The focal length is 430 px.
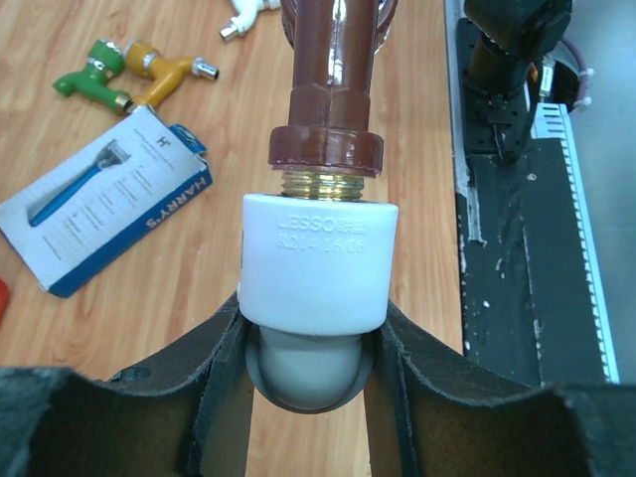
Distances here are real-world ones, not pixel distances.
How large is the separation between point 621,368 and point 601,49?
38.4cm

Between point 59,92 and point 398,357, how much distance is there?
0.579m

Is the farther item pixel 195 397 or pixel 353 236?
pixel 353 236

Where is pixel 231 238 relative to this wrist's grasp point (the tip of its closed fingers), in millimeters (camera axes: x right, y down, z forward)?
(-86, -18, 286)

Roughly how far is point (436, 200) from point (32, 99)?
49.5cm

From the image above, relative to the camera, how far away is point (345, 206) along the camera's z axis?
92 mm

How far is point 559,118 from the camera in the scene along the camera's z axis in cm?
47.9

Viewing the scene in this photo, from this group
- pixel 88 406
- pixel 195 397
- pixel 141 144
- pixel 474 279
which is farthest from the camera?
pixel 141 144

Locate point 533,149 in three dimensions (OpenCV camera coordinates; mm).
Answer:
(230, -95, 461)

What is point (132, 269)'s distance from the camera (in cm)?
42.4

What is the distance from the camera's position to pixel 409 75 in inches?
20.31

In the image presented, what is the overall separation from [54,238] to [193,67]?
9.86 inches

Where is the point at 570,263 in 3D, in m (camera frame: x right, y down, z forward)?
(0.241, 0.024, 0.408)

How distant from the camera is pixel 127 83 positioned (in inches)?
20.44

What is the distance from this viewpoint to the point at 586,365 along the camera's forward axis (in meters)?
0.370

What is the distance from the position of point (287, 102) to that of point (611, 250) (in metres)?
0.374

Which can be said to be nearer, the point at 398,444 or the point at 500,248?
the point at 398,444

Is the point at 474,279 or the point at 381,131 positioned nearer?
the point at 474,279

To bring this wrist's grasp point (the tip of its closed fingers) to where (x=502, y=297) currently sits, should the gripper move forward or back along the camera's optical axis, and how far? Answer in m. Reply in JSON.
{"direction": "forward", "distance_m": 0.251}

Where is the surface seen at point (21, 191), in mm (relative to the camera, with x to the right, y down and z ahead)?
(-299, -48, 426)

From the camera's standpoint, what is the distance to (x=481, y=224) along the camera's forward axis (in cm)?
43.1

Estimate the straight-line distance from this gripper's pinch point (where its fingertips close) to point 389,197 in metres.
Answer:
0.316

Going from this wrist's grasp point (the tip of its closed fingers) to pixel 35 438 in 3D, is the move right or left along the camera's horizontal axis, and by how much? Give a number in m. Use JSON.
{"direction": "left", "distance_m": 0.018}

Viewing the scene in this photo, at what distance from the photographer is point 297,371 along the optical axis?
0.098m

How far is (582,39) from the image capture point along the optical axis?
52.9cm

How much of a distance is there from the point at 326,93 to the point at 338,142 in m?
0.011

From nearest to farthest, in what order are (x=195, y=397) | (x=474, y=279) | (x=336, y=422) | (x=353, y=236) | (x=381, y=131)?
(x=195, y=397) < (x=353, y=236) < (x=336, y=422) < (x=474, y=279) < (x=381, y=131)
